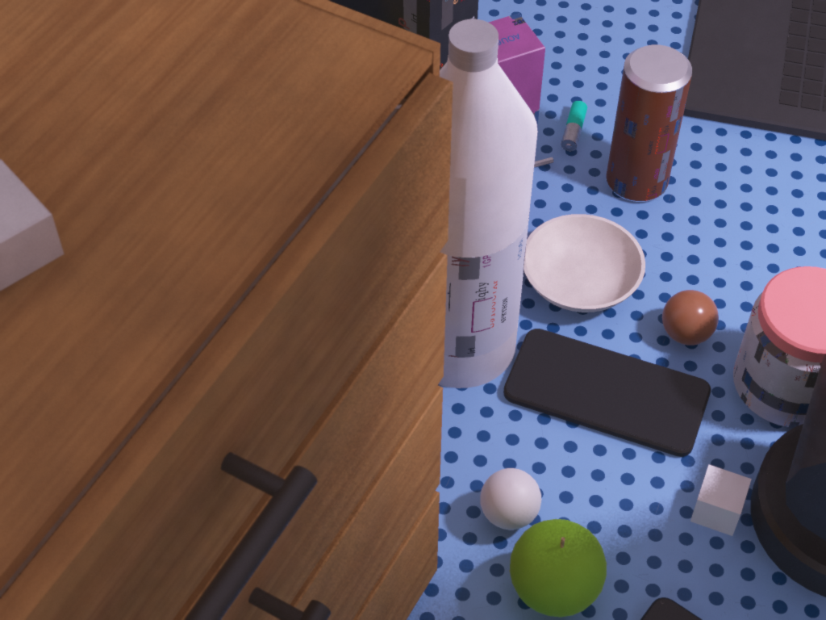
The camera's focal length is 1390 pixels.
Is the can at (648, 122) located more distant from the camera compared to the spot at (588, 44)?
no
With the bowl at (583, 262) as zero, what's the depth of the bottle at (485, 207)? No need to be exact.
-231 mm
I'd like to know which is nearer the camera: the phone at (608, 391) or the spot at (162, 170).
the spot at (162, 170)
